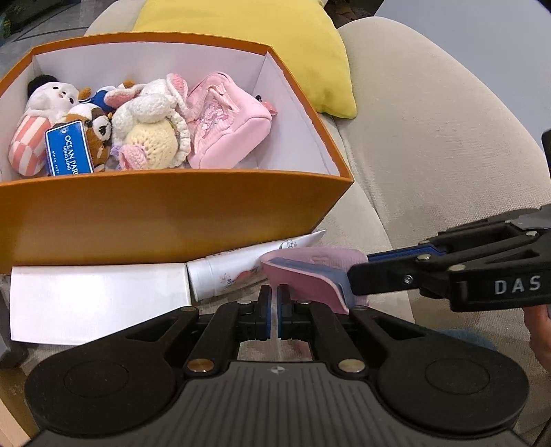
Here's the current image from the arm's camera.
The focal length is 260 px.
the yellow cushion @ 304,53 z distance from camera (meters): 0.380
the pink bag @ 226,127 depth (meters): 0.215
deeper of the white cream tube @ 234,271 and the surface at 115,222: white cream tube @ 234,271
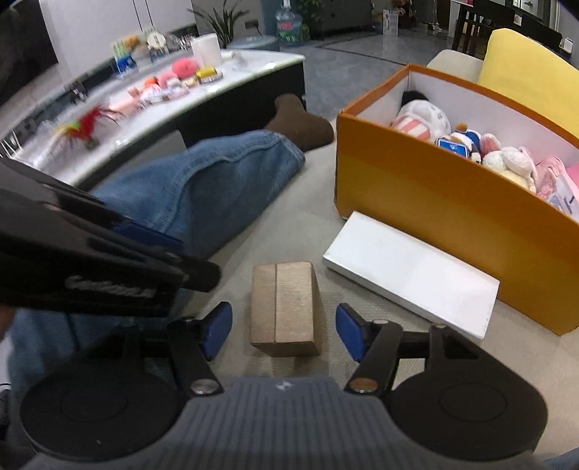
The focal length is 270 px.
the surface at 321,35 z distance from camera (meters): 2.242
the beige sofa seat @ 300,206 depth (meters): 0.298
deeper of the surface at 282,25 and the surface at 388,298: surface at 282,25
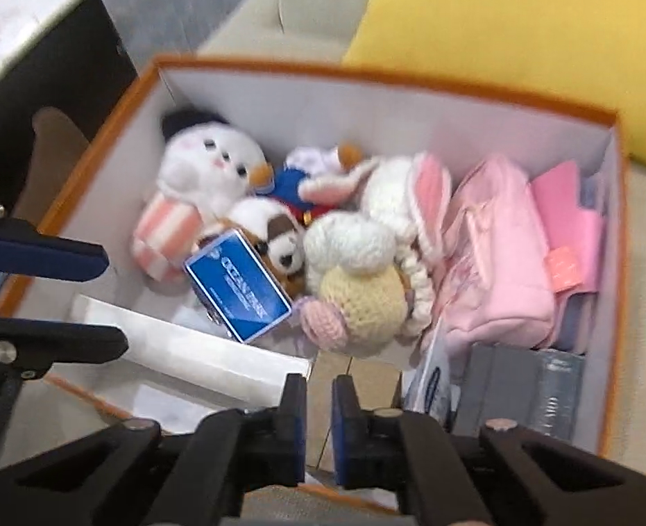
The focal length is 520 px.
the orange box @ 613,281 z distance from camera (meters): 0.208
the surface at 243,70 depth (meters): 0.303
deeper of the surface at 290,69 and the surface at 19,278: surface at 290,69
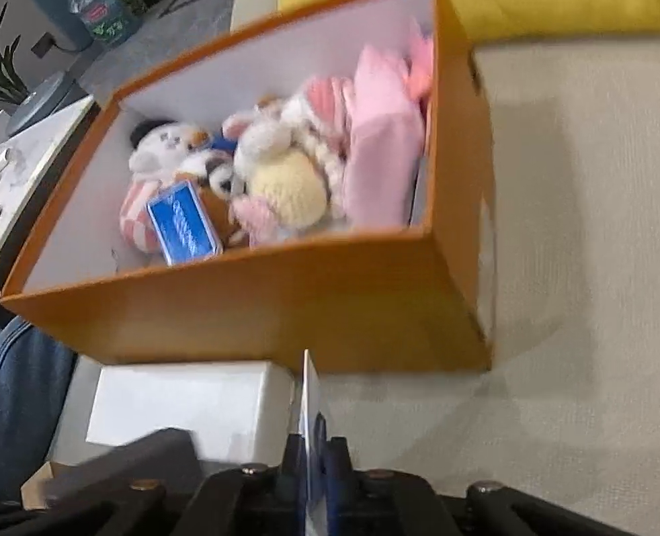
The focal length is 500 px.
the blue card box @ 183,223 z distance from camera (meters): 0.331
the surface at 487,534 depth (meters): 0.070
deeper of the surface at 607,278 and the surface at 230,142: surface at 230,142
